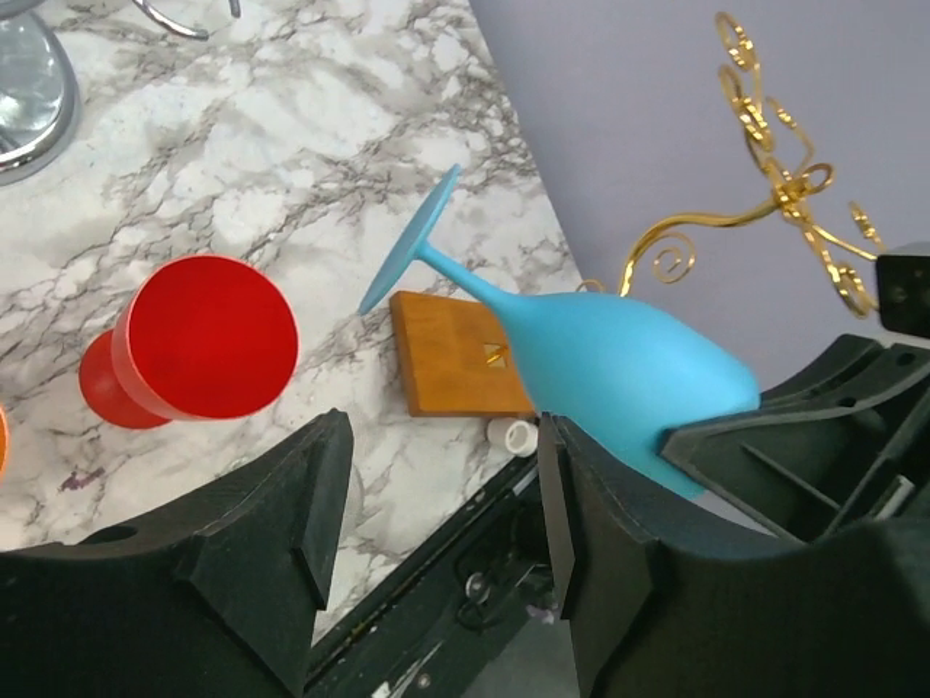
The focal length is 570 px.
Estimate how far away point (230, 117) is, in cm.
47.1
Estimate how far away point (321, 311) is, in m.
0.504
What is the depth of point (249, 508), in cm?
8.4
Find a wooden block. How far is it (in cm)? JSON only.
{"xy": [446, 335], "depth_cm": 55.7}
